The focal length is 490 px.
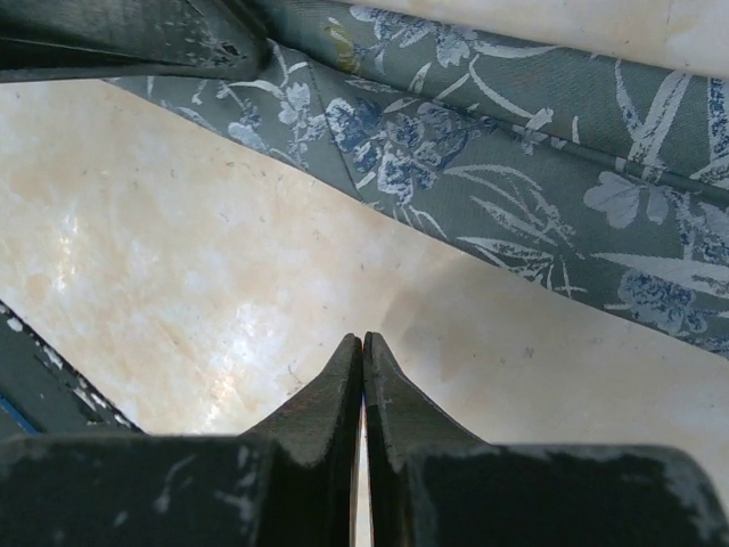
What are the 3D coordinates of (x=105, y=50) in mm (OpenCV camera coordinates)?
(-68, -58, 129)

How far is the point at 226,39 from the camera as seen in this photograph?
130 mm

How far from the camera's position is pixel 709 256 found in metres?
0.103

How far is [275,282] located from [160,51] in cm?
8.2

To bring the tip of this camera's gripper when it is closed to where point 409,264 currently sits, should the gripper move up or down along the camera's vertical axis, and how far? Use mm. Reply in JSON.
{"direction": "up", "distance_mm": 24}

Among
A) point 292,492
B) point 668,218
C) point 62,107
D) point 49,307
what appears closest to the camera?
point 292,492

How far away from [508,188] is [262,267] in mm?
97

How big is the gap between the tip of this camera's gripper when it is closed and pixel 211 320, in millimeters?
81

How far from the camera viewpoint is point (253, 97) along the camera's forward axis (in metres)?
0.147

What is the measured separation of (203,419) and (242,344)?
5.1 centimetres

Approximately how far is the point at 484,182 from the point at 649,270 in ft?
0.141

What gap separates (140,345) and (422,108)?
0.561 feet

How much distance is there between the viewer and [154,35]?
0.418 ft

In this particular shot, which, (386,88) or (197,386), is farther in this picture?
(197,386)

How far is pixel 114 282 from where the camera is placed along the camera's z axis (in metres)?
0.223

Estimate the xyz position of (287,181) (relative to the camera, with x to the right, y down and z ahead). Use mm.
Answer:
(-26, -31, 166)

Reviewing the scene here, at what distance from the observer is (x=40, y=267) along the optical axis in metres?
0.248

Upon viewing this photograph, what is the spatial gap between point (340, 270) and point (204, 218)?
0.197ft

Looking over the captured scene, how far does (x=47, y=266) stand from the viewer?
24.5cm

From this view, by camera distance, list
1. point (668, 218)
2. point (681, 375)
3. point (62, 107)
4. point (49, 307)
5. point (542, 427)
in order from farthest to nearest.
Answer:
point (49, 307) → point (62, 107) → point (542, 427) → point (681, 375) → point (668, 218)

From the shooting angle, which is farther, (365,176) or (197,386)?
(197,386)

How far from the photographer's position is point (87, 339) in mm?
245

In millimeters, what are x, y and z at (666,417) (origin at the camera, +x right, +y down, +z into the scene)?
(82, 39, 130)

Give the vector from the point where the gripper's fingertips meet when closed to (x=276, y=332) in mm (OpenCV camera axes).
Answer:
(-33, 1, 37)

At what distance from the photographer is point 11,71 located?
0.125 meters

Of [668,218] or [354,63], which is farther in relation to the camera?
[354,63]

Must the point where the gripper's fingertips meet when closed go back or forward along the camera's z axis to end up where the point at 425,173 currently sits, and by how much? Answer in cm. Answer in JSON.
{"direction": "back", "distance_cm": 2.1}
